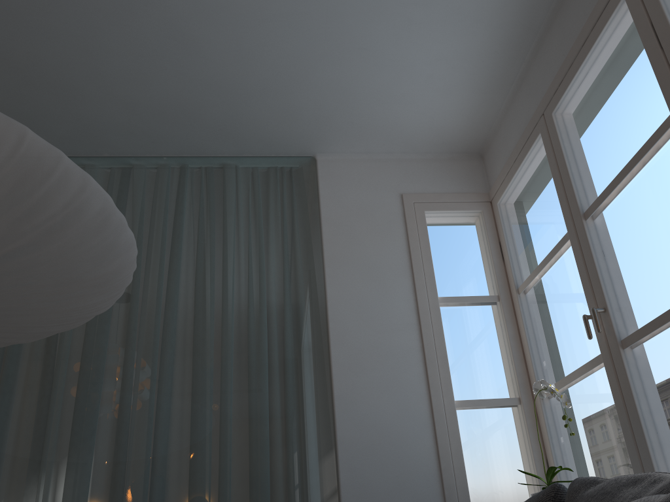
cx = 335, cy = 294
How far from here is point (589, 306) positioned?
7.29ft

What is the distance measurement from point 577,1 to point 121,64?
1.91 m

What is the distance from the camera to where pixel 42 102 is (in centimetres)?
271

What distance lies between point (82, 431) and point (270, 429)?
0.80 m

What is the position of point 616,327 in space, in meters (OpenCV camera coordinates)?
(1.00, 0.12, 2.07)

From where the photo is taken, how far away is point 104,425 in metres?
2.50

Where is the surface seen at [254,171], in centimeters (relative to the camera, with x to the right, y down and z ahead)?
(-43, -66, 313)

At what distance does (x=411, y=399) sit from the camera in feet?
8.76

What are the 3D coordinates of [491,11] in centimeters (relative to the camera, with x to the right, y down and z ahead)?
(65, -118, 242)

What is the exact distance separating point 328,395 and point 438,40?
1653mm

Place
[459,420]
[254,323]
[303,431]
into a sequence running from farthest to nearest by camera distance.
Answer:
[459,420] → [254,323] → [303,431]

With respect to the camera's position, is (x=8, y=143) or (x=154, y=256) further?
(x=154, y=256)

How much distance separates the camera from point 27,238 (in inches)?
54.2

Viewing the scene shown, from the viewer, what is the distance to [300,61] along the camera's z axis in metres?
2.59

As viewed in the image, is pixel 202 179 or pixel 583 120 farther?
pixel 583 120

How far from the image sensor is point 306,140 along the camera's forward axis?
10.1 ft

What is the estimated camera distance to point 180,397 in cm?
258

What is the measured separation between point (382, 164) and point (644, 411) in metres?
17.3

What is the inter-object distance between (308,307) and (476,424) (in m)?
28.0

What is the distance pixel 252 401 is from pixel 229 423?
14cm

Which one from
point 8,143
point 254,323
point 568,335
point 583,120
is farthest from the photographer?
point 583,120

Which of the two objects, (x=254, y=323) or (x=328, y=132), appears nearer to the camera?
(x=254, y=323)

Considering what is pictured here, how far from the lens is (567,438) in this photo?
33.6 meters
